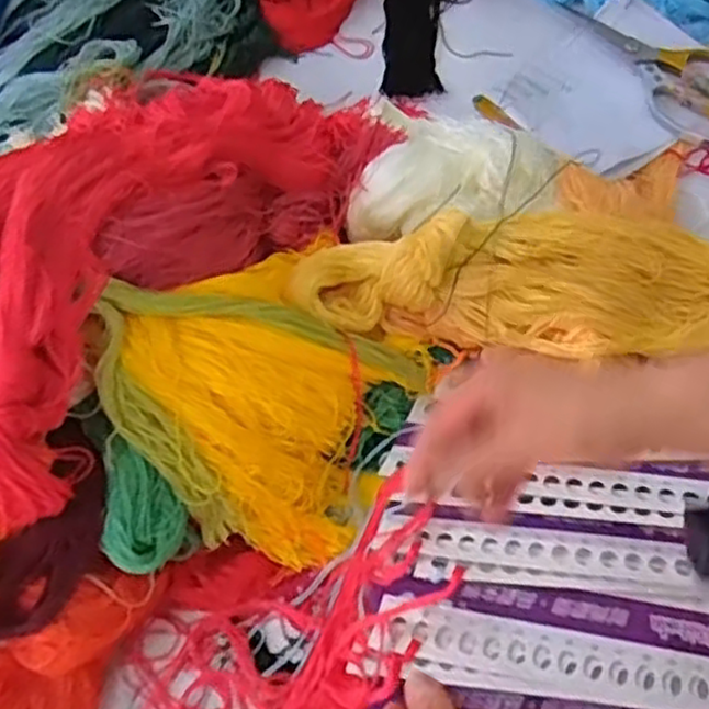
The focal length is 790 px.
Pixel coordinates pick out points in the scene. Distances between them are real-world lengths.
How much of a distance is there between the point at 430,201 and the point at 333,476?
7.94 inches

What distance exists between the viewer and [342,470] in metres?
0.56

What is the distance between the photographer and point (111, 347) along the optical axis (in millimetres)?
490

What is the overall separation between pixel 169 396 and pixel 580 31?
48.9cm

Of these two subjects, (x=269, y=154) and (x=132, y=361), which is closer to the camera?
(x=132, y=361)

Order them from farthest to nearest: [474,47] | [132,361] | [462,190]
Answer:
[474,47]
[462,190]
[132,361]

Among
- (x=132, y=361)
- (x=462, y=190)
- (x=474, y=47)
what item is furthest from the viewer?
(x=474, y=47)

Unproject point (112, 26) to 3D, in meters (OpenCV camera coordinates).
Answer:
(-0.215, -0.296, 0.708)

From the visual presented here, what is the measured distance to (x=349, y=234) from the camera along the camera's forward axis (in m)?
0.60

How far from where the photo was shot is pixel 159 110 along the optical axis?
59.7cm

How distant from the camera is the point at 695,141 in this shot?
2.040ft

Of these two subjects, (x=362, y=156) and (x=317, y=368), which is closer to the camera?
(x=317, y=368)

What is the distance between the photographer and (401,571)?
477mm

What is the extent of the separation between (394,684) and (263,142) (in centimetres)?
35.6

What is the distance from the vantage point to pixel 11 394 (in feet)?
1.46

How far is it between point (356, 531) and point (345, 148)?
0.897 feet

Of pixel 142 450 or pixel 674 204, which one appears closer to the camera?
pixel 142 450

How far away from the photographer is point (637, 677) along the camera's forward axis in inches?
16.81

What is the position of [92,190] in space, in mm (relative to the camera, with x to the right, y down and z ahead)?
(-153, -101, 490)

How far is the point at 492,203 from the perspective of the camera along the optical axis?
0.56m

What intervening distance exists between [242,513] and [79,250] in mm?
184

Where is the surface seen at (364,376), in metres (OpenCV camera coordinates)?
(0.009, 0.012, 0.549)

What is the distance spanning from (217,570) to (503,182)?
1.032ft
